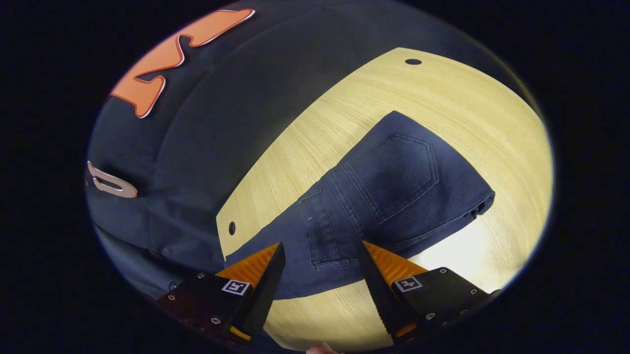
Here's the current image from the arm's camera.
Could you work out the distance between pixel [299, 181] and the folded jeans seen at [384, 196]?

7.9 in

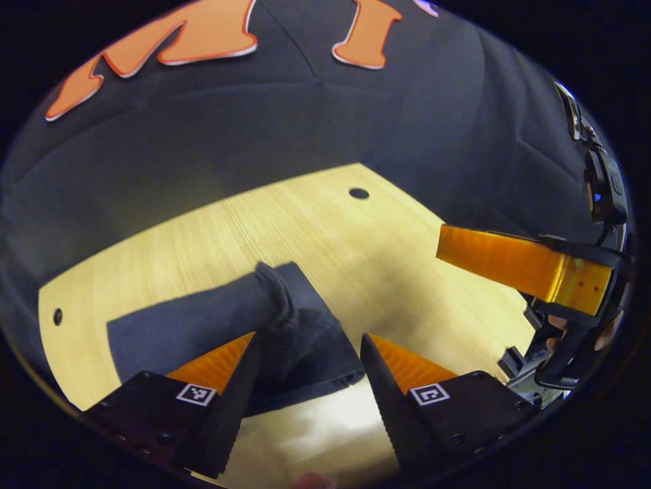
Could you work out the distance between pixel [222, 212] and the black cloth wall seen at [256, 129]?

9.0 in

